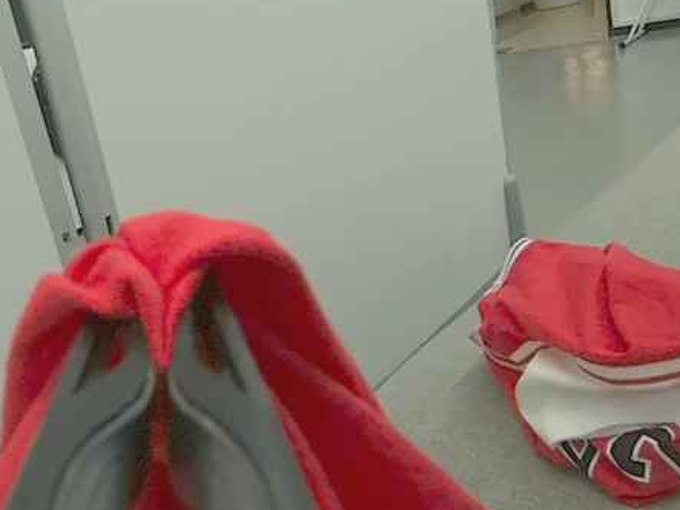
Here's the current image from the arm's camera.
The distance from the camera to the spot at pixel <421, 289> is 1.29 metres.
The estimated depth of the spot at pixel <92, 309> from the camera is 0.09 metres.
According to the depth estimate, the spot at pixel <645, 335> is 0.46 metres from the camera.
